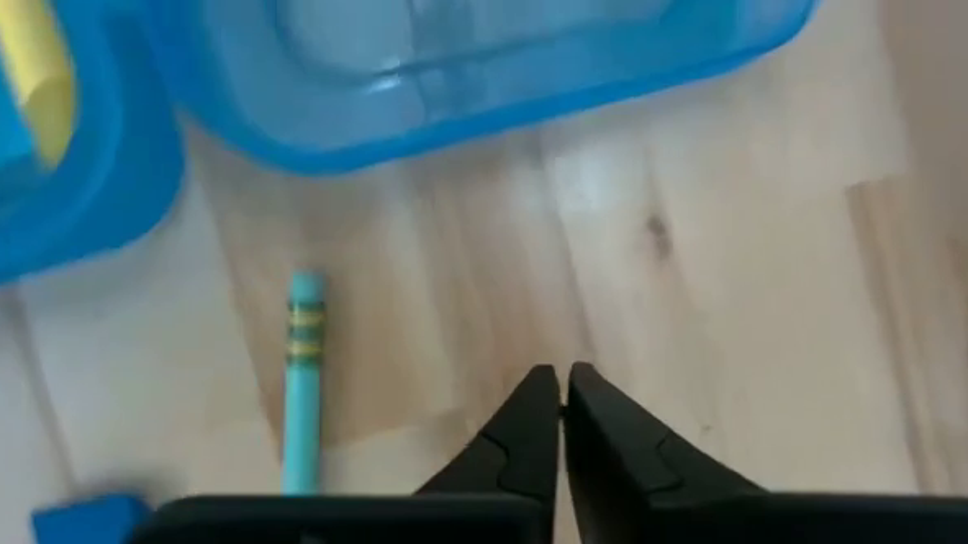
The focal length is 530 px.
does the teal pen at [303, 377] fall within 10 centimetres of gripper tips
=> Yes.
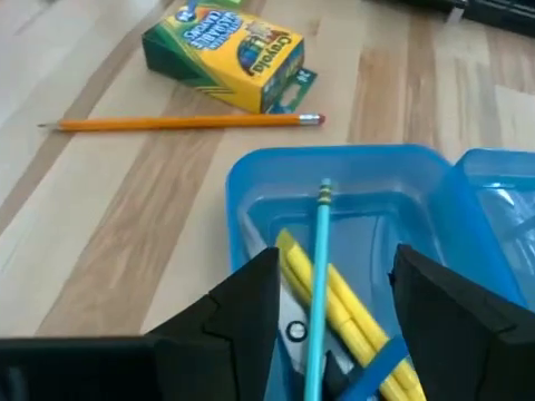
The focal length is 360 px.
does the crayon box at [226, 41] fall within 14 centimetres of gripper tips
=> No.
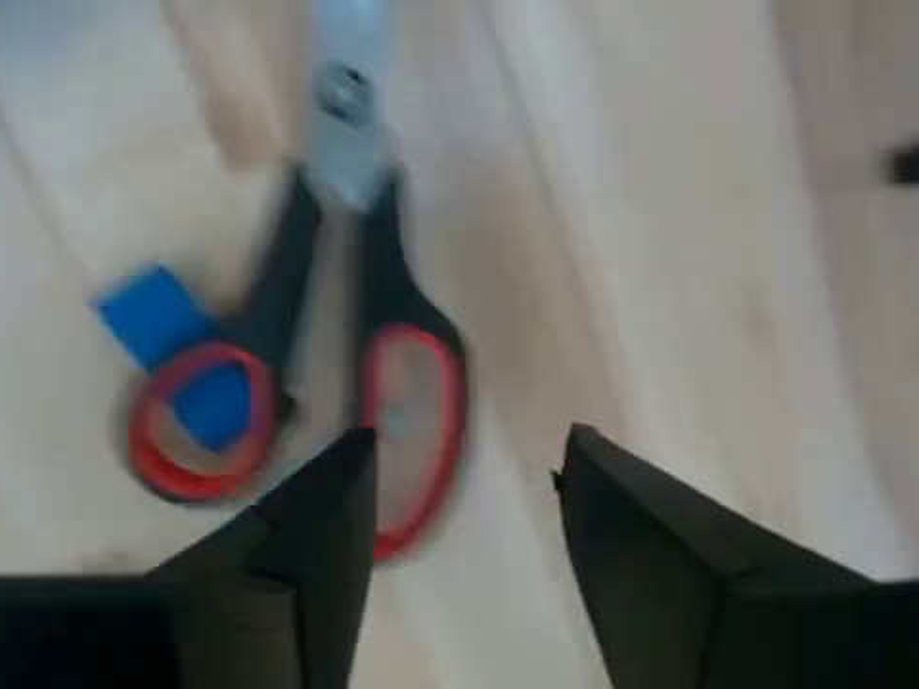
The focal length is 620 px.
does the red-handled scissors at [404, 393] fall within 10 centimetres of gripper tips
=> Yes.
